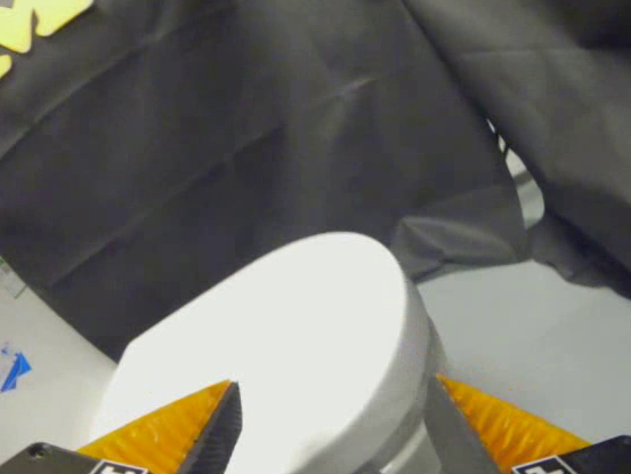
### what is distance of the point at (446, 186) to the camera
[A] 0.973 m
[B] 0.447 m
[A] 0.973 m

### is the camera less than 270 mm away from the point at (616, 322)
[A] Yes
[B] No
[B] No

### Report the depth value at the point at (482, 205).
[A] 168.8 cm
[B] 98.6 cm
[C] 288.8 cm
[B] 98.6 cm

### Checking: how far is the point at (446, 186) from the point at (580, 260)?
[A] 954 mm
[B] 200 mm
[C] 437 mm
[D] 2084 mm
[C] 437 mm

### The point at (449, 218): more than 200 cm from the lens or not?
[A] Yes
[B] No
[B] No

